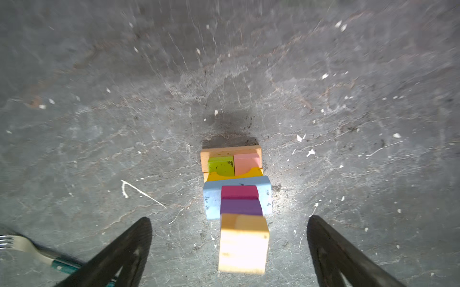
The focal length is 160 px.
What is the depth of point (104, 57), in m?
0.190
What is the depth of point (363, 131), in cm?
20.7
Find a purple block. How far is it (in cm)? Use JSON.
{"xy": [237, 206], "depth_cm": 11.7}
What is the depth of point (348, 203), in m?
0.226
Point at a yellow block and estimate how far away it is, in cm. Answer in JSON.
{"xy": [245, 234], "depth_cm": 9.8}
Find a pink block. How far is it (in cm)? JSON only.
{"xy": [248, 160], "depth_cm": 18.2}
